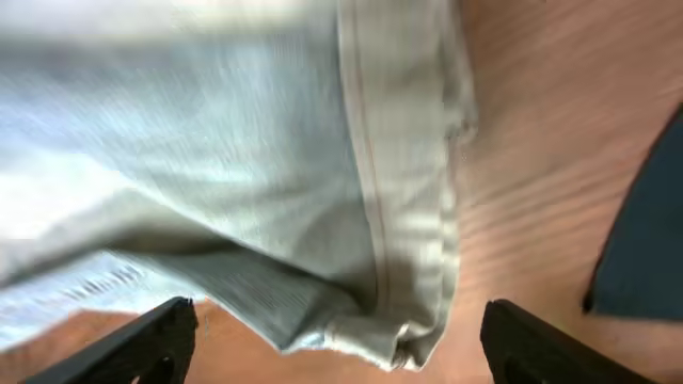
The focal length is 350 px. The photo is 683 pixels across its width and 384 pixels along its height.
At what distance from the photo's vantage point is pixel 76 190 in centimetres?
20.4

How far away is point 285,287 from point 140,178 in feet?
0.325

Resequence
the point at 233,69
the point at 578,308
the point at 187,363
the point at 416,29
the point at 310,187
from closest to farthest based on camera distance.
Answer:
the point at 187,363 → the point at 416,29 → the point at 233,69 → the point at 310,187 → the point at 578,308

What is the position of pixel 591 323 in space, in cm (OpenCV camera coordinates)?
(15.5, 8.2, 21.0)

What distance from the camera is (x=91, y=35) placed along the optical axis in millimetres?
152

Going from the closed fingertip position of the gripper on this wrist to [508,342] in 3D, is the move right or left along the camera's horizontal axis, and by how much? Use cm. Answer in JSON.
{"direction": "right", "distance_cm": 4.1}

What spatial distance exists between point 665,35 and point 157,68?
0.203m

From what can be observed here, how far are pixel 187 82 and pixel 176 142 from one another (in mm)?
31

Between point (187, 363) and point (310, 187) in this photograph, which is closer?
point (187, 363)

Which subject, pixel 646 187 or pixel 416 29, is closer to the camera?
pixel 416 29

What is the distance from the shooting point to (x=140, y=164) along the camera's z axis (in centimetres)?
18.2

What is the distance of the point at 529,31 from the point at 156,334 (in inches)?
6.17

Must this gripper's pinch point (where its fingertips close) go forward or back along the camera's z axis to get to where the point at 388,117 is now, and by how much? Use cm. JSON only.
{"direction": "forward", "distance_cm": 5.0}

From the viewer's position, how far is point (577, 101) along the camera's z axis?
143 mm

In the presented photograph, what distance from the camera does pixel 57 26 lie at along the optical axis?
15.2 cm

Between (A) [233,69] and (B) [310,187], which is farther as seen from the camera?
(B) [310,187]

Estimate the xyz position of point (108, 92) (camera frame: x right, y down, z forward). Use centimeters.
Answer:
(-10.9, -4.6, 16.2)

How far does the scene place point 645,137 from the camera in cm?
14.6

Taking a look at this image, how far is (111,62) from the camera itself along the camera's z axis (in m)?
0.156

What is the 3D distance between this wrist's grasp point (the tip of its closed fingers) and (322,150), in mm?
84

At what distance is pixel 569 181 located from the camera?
163 mm

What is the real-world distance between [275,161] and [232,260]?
0.073 meters

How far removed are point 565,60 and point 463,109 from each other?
41 millimetres

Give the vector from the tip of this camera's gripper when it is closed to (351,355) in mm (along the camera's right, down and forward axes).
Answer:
(11, 93, 173)

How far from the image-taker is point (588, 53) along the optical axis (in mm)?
133

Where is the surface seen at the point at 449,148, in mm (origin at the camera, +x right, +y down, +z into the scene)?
(51, -19, 157)

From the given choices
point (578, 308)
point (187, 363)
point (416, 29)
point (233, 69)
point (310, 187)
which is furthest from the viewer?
point (578, 308)
